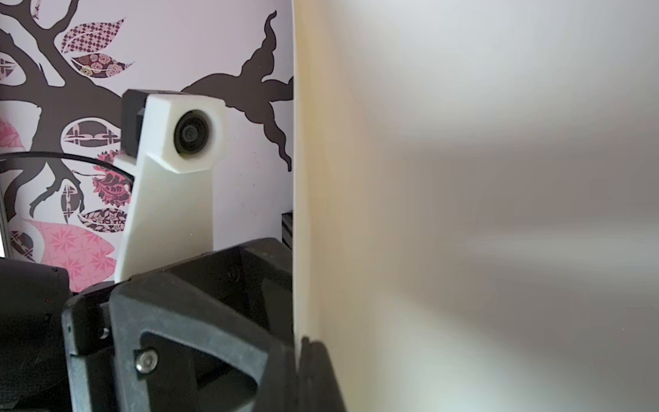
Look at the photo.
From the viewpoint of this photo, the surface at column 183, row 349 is 15 cm away.
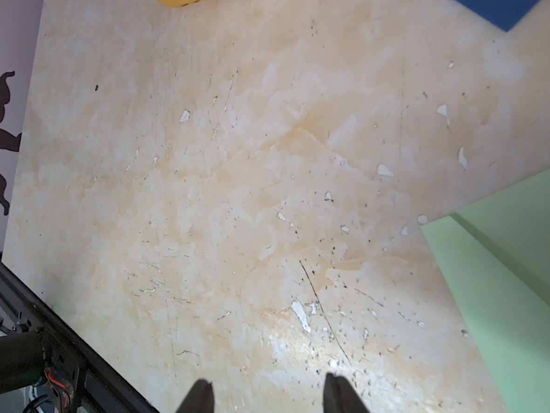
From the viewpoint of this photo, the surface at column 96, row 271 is 37 cm away.
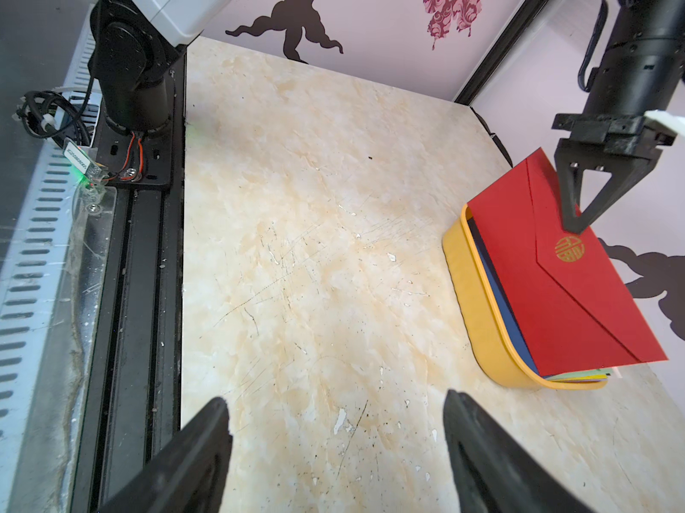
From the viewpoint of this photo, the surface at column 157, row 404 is 23 cm away.
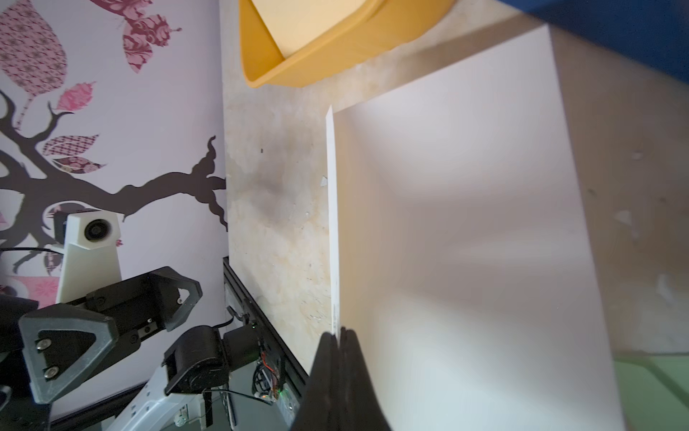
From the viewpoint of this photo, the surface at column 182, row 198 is 64 cm away.
